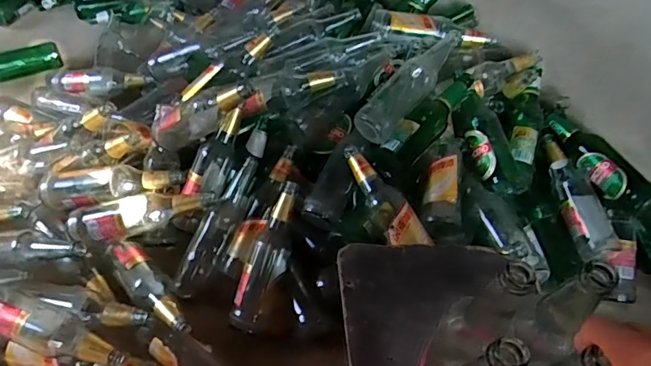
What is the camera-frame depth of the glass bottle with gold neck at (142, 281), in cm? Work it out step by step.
Opposite edges: (117, 242), (185, 332)
Physical size across the view ≈ 18.8 cm
Apparent size = √((185 - 117)² + (332 - 242)²) = 113 px
Focal length ≈ 470 px
Distance = focal length · physical size / apparent size = 470 · 18.8 / 113 = 78.2 cm
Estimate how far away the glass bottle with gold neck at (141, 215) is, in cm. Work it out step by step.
Opposite edges: (68, 232), (214, 195)
Physical size across the view ≈ 26.4 cm
Apparent size = √((214 - 68)² + (232 - 195)²) = 151 px
Distance = focal length · physical size / apparent size = 470 · 26.4 / 151 = 82.2 cm
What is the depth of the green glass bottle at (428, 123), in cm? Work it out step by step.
Opposite edges: (391, 152), (474, 79)
Physical size across the view ≈ 20.4 cm
Apparent size = √((474 - 391)² + (152 - 79)²) = 111 px
Distance = focal length · physical size / apparent size = 470 · 20.4 / 111 = 86.4 cm
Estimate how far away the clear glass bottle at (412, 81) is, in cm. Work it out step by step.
Opposite edges: (456, 35), (361, 136)
Physical size across the view ≈ 25.9 cm
Apparent size = √((456 - 361)² + (136 - 35)²) = 139 px
Distance = focal length · physical size / apparent size = 470 · 25.9 / 139 = 87.6 cm
